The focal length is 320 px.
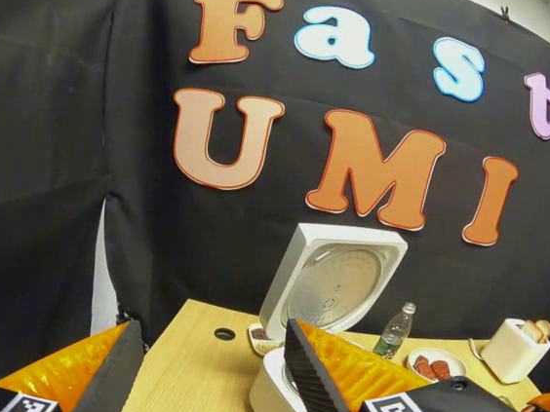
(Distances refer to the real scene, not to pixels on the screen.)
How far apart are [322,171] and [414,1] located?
731 mm

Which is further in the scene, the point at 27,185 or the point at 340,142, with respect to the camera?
the point at 340,142

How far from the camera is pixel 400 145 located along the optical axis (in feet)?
2.650

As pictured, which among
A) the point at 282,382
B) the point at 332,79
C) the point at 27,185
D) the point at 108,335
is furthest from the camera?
the point at 332,79

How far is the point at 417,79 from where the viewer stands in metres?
0.772

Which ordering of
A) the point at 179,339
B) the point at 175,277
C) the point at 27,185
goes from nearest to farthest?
the point at 27,185
the point at 179,339
the point at 175,277

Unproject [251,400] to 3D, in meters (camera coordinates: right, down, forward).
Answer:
(-0.020, 0.399, 0.462)

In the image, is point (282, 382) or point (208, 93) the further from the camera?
point (208, 93)

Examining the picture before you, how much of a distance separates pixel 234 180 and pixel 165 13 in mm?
688

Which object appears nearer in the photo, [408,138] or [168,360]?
[168,360]

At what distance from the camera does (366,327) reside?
90.9 centimetres

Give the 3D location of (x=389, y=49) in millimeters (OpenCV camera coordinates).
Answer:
(362, -504, 763)

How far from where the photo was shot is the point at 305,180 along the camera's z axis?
2.801 feet

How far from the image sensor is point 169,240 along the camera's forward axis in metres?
0.981

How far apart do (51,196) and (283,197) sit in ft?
2.054

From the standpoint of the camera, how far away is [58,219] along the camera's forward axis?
67.9 cm

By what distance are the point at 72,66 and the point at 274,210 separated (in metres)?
0.742

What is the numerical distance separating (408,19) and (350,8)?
186 millimetres

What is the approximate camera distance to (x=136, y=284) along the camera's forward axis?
102.4cm

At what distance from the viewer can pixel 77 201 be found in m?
0.762

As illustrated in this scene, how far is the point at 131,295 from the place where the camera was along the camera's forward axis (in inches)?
40.46

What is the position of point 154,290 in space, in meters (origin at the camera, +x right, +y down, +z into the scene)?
(-0.431, 0.361, 1.046)

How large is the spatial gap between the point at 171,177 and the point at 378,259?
2.273 feet
